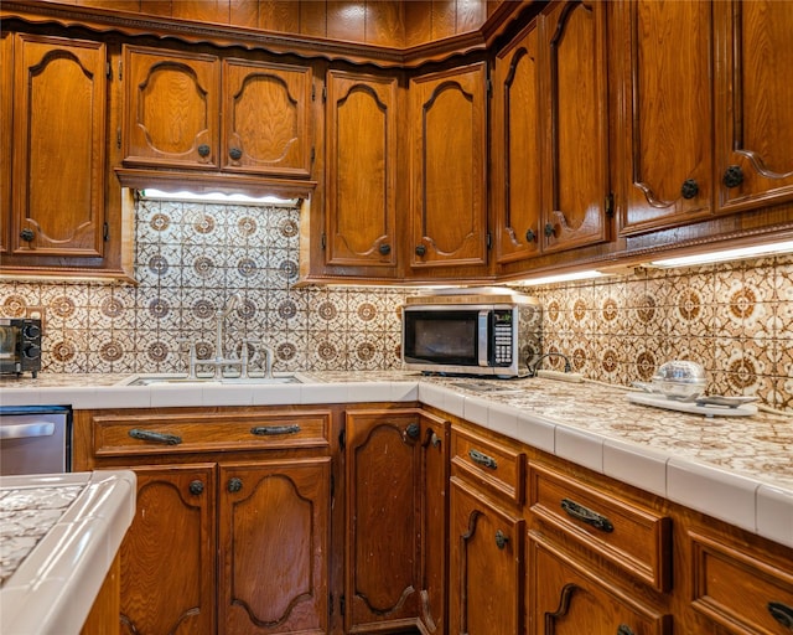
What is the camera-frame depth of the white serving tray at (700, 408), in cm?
131.5
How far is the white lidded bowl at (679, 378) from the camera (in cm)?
139.2
